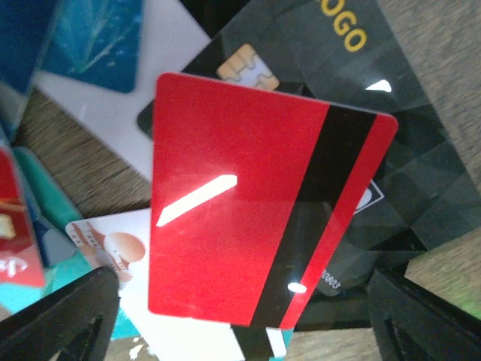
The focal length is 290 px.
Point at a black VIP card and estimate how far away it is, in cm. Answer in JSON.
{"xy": [333, 50], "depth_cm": 5.9}
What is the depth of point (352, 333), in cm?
11.5
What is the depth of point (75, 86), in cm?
6.3
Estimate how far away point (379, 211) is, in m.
0.08
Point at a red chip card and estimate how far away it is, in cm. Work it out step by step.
Location: (263, 173)
Endpoints: (152, 190), (346, 227)
Size in the image = √((346 - 152)² + (227 - 190)²) = 197 px
Actual size ≈ 5.4 cm
Distance from the camera = focal length · actual size / size in the image = 290 · 5.4 / 197 = 7.9 cm
